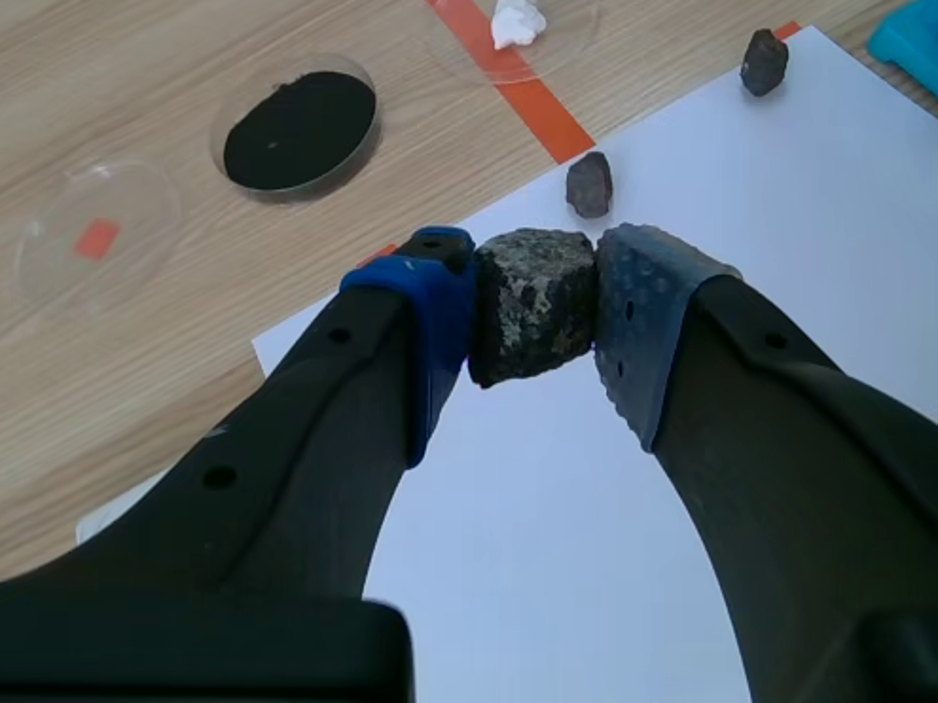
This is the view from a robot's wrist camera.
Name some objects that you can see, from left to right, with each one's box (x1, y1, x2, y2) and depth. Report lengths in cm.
clear petri dish: [15, 159, 182, 313], 37.3 cm
clear petri dish: [210, 55, 381, 203], 37.7 cm
black powder: [224, 70, 377, 191], 37.6 cm

